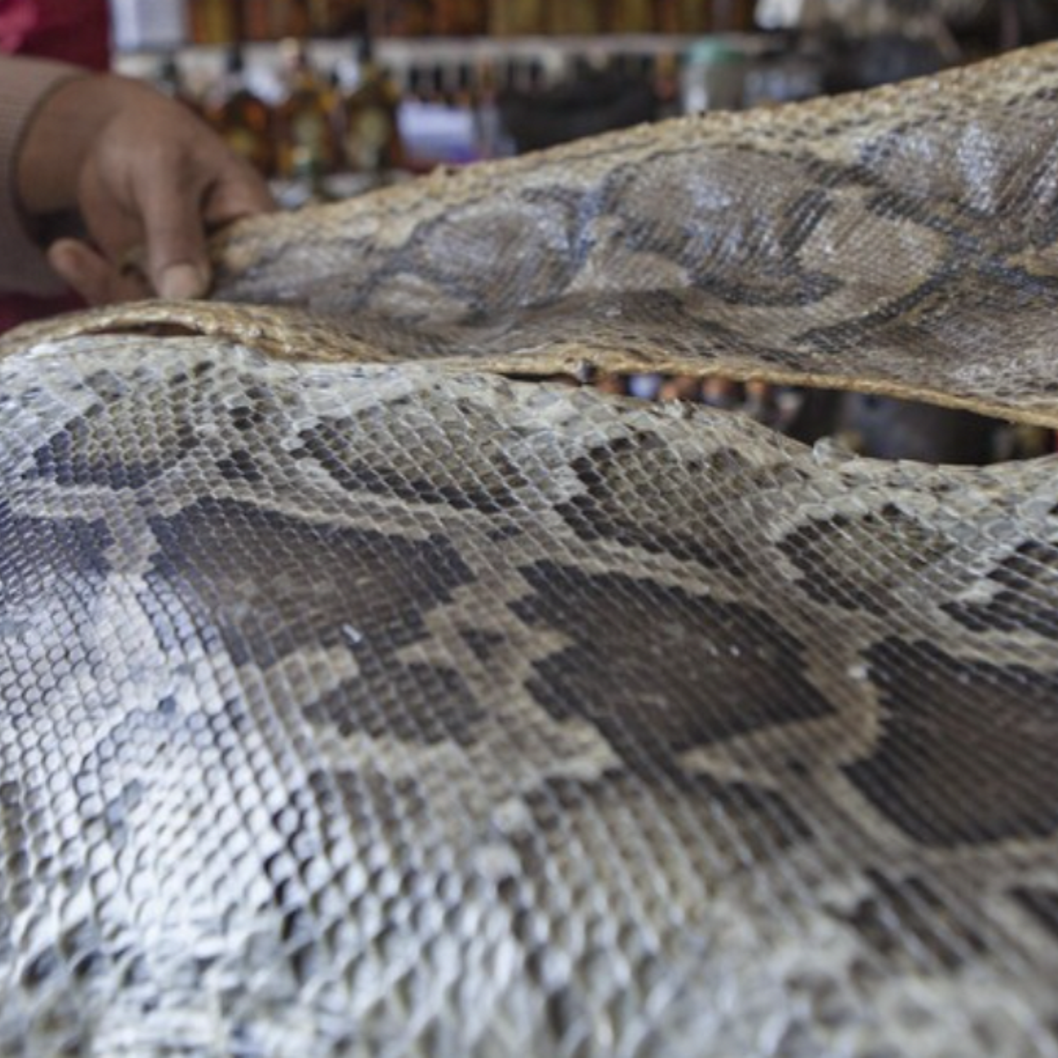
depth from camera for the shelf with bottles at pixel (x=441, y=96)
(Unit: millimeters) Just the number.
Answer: 3408
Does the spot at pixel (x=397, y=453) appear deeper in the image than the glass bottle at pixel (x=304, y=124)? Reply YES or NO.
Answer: NO
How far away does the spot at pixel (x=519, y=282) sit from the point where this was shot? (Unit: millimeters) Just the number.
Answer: 1438
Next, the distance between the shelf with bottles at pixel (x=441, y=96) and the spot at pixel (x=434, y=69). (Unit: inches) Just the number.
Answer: 1.9
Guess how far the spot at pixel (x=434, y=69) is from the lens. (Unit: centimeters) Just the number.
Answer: 342.3
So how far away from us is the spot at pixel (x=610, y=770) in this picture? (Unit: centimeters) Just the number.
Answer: 107.3
